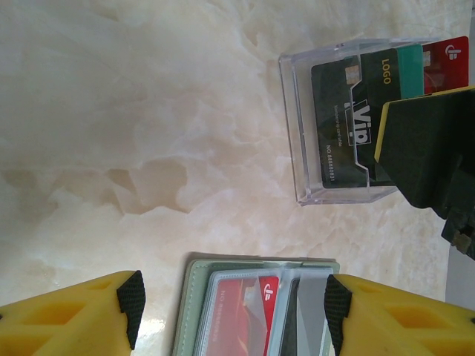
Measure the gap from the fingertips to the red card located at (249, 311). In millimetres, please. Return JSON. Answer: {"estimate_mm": 92}
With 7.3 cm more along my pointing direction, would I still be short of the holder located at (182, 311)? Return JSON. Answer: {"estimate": false}
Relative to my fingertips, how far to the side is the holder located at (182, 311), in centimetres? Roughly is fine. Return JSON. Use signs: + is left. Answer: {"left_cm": 3}
